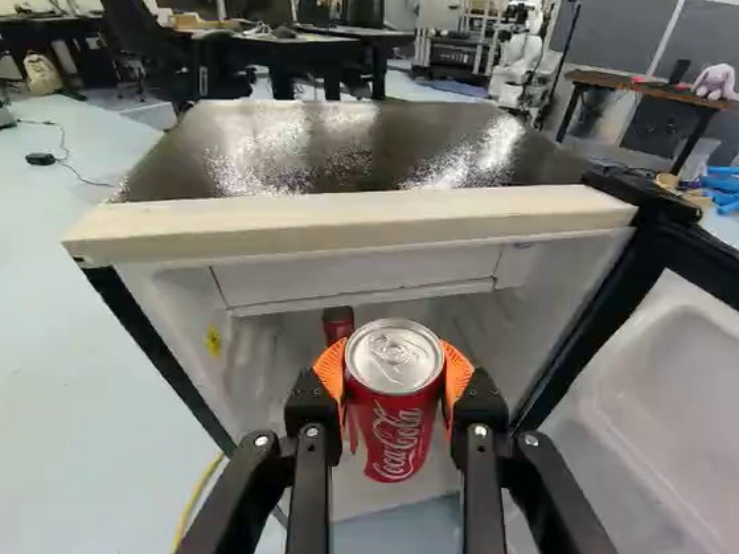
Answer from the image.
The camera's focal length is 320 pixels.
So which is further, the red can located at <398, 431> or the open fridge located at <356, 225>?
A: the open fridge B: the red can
A
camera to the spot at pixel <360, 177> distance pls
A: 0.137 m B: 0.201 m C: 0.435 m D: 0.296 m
D
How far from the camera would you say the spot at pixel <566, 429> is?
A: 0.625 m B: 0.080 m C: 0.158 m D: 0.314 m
D
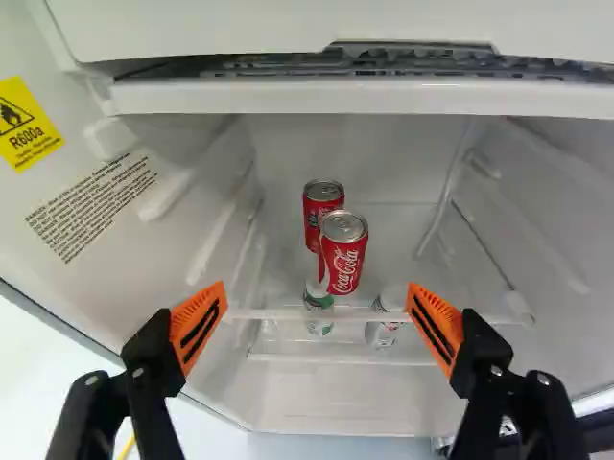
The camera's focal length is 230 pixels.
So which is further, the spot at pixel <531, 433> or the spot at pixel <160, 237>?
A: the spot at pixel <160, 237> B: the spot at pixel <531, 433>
A
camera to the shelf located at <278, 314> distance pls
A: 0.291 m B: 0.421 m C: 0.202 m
A
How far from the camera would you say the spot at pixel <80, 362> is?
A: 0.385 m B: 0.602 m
B
